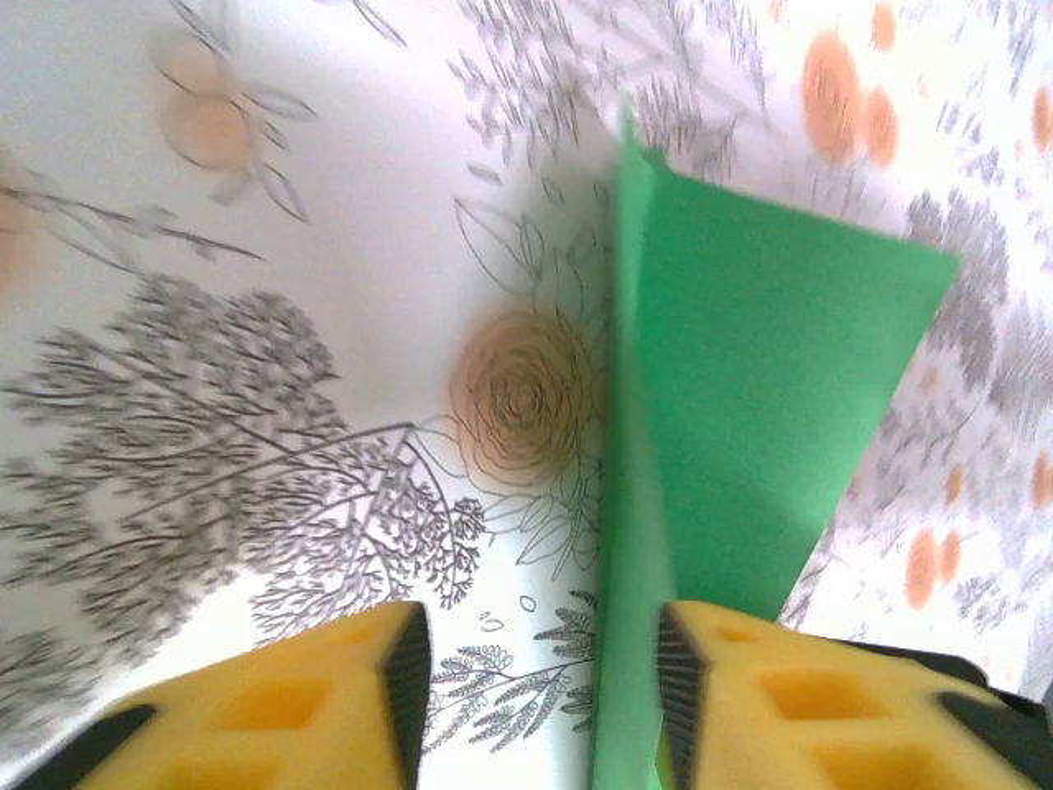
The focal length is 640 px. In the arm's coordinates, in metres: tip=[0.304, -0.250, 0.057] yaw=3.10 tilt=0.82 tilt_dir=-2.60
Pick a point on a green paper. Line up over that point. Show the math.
Green paper: pixel (769, 321)
Going straight down, the gripper lands at: (400, 567)
Gap right in the picture ≈ 0.066 m
Gap up in the picture ≈ 0.048 m
Picture right, in the arm's axes = (cos(yaw), sin(yaw)) = (cos(3.10), sin(3.10)) = (-0.999, 0.042)
Picture up, in the arm's axes = (-sin(yaw), cos(yaw)) = (-0.042, -0.999)
Move = gap right × picture right + gap up × picture up = 0.066 × (-0.999, 0.042) + 0.048 × (-0.042, -0.999) = (-0.068, -0.045) m
Goal = tip + move = (0.304, -0.250) + (-0.068, -0.045) = (0.236, -0.295) m
Distance to move = √((-0.068)² + (-0.045)²) = 0.082 m
Lined up already (within 0.02 m)? 0.082 ≥ 0.02, so no
